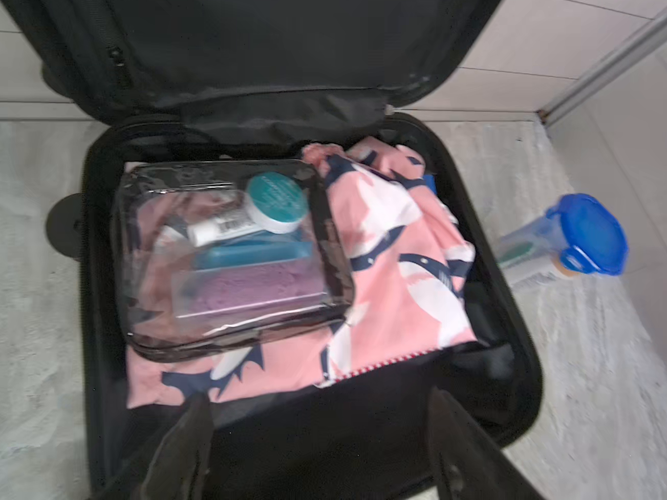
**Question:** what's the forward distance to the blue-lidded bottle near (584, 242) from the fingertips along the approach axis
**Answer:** 0.240 m

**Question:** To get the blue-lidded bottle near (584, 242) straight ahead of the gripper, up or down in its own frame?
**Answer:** Down

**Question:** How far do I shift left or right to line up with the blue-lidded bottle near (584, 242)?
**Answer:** Right 0.279 m

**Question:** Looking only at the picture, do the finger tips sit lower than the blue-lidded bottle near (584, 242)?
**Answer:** Yes

